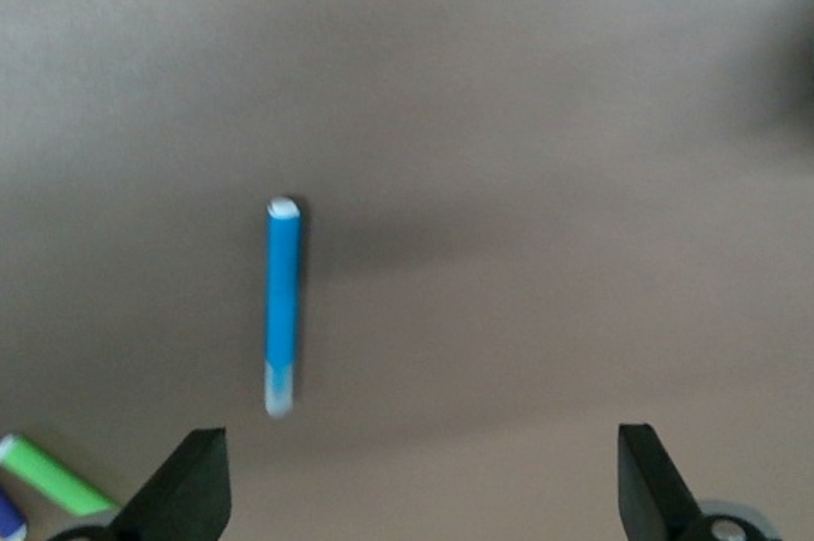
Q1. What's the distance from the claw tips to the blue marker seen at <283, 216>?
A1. 7.9 in

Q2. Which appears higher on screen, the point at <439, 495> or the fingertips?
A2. the fingertips

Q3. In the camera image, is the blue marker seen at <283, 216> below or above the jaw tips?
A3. above

